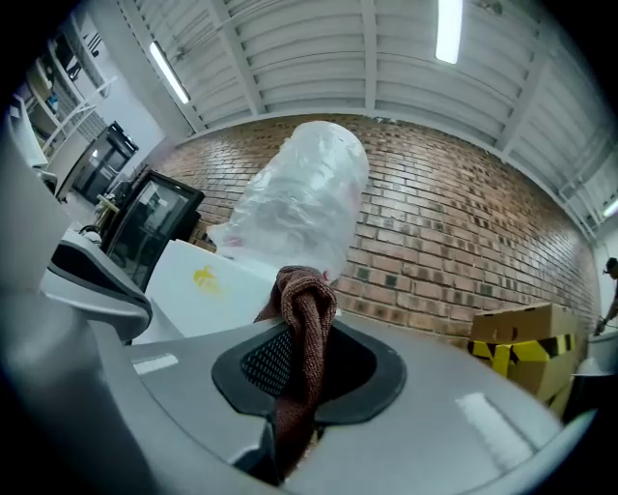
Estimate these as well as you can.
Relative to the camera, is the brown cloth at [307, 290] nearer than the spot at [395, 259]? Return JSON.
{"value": true}
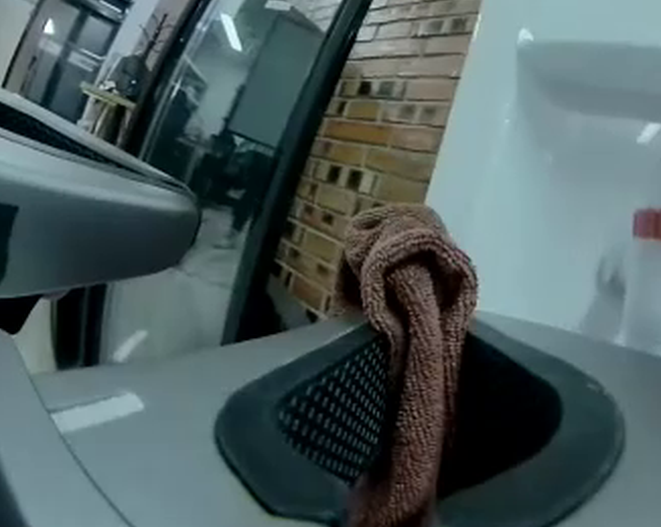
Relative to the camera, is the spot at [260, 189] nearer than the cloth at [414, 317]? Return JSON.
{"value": false}
